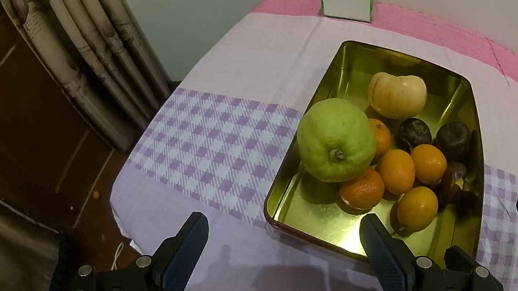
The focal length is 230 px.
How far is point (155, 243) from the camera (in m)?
0.198
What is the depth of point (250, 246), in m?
0.191
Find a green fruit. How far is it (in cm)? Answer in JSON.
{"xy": [336, 141], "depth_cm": 14.4}
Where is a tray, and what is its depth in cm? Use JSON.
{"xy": [303, 206], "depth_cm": 20.4}
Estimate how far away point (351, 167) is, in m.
0.149
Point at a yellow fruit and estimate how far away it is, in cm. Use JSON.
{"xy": [430, 162], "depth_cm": 17.6}
